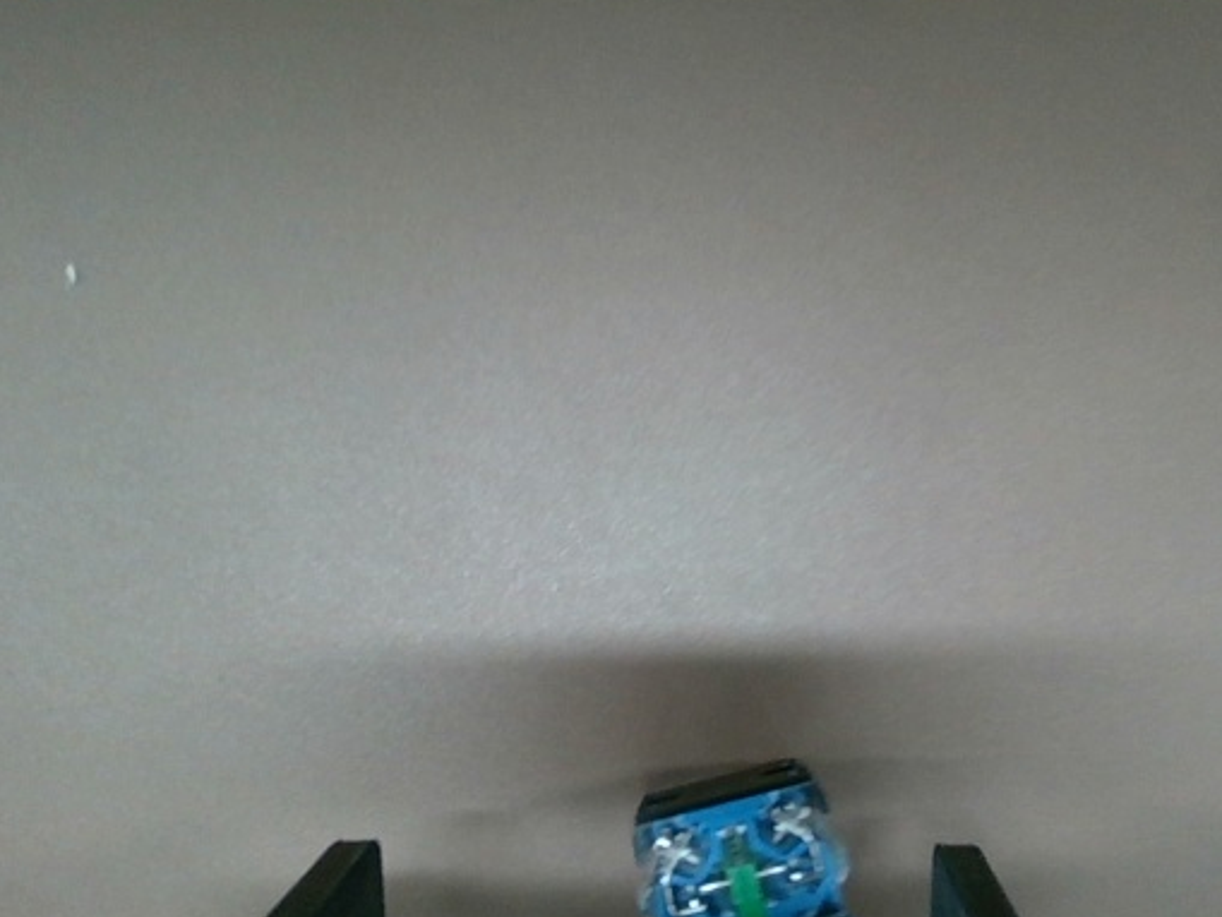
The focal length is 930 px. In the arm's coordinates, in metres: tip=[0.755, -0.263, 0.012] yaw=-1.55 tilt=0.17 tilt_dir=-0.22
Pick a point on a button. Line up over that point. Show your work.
Button: pixel (740, 898)
Going straight down, the gripper lands at: (659, 863)
Error right in the picture ≈ 0.014 m
Error up in the picture ≈ -0.005 m
Picture right, in the arm's axes = (cos(yaw), sin(yaw)) = (cos(-1.55), sin(-1.55)) = (0.021, -1.000)
Picture up, in the arm's axes = (-sin(yaw), cos(yaw)) = (1.000, 0.021)
Move = error right × picture right + error up × picture up = 0.014 × (0.021, -1.000) + (-0.005) × (1.000, 0.021) = (-0.005, -0.014) m
New position = tip + move = (0.755, -0.263) + (-0.005, -0.014) = (0.750, -0.277) m
Distance to move = √((-0.005)² + (-0.014)²) = 0.015 m
Lined up before the move (within 0.02 m)? 0.015 < 0.02, so yes
